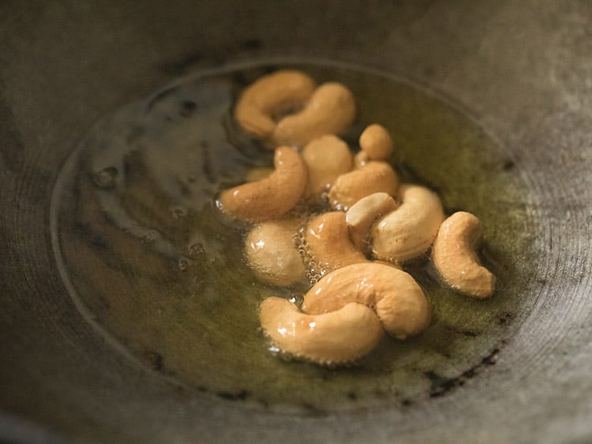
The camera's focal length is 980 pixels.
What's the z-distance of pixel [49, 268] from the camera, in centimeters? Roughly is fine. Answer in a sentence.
Pixel [49, 268] has a depth from the camera of 22 cm.
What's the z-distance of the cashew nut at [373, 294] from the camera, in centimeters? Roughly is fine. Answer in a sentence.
The cashew nut at [373, 294] has a depth from the camera of 21 cm.
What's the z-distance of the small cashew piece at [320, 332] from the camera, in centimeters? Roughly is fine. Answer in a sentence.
The small cashew piece at [320, 332] has a depth from the camera of 20 cm.
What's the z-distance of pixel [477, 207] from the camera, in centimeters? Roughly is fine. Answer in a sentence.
Pixel [477, 207] has a depth from the camera of 24 cm.
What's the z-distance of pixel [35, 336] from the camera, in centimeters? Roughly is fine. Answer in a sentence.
Pixel [35, 336] has a depth from the camera of 20 cm.
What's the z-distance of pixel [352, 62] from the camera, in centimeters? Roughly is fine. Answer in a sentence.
Pixel [352, 62] has a depth from the camera of 27 cm.
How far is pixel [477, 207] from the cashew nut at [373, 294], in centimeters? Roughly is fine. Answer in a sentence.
The distance of pixel [477, 207] from the cashew nut at [373, 294] is about 4 cm.
